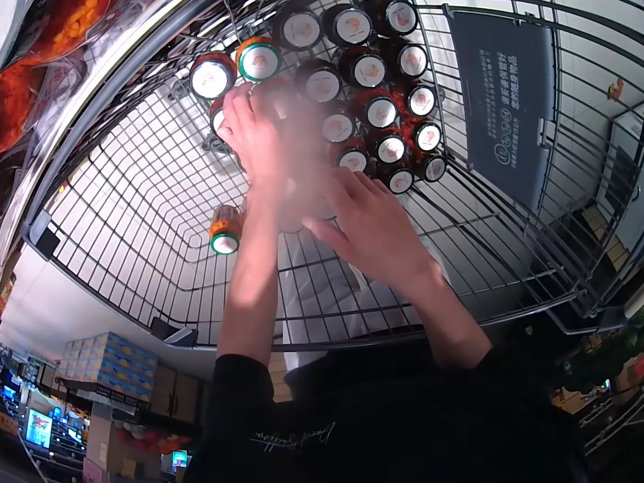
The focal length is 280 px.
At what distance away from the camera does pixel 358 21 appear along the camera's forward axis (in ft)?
0.956

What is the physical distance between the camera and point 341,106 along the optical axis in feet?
1.360

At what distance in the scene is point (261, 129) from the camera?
33.7cm

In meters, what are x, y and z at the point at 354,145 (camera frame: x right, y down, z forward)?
(0.058, -0.166, 0.464)

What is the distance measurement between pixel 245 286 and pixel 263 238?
0.068 meters

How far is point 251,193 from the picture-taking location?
0.370 meters

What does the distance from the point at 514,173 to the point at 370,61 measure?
26.3 centimetres

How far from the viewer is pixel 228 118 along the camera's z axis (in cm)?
33.6

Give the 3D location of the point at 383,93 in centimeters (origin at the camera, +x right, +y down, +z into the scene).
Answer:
(10.5, -23.5, 40.0)

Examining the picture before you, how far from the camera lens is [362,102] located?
0.404 m

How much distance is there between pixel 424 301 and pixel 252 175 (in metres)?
0.269

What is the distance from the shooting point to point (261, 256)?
1.163 feet

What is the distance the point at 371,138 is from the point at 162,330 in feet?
1.699

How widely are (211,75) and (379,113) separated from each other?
0.852 feet

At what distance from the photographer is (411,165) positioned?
524 mm

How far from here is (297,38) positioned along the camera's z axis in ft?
0.959

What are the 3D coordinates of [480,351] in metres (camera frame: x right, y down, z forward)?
(0.199, 0.137, 0.288)
